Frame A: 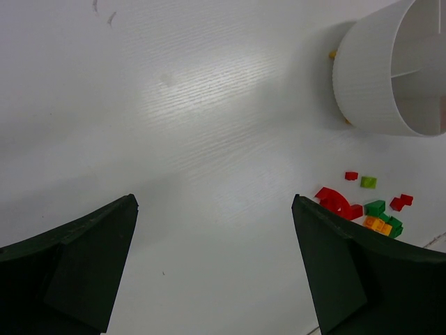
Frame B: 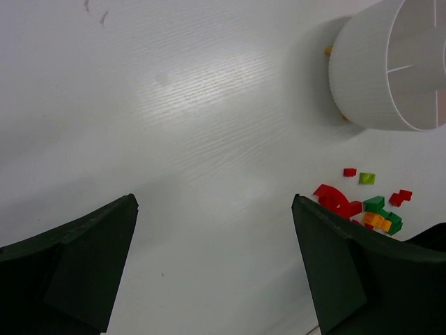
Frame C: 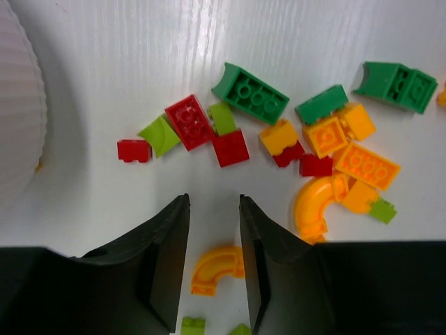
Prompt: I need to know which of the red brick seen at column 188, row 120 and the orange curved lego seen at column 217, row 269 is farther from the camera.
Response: the orange curved lego

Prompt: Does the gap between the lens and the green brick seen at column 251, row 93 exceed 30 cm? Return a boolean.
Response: false

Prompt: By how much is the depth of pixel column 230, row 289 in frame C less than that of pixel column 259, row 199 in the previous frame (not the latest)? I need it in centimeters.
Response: 15.7 cm

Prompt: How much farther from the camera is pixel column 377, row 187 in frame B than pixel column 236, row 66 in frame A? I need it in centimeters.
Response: 11.6 cm

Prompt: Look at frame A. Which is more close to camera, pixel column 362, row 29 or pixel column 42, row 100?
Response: pixel column 42, row 100

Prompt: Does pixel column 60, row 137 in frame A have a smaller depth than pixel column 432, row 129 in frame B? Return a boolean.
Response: true

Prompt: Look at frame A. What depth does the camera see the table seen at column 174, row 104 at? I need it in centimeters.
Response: 27.6 cm

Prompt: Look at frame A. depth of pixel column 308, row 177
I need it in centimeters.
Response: 35.6 cm

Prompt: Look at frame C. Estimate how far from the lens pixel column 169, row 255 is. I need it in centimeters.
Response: 10.1 cm

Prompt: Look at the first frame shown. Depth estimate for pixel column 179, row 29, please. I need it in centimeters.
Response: 26.6 cm

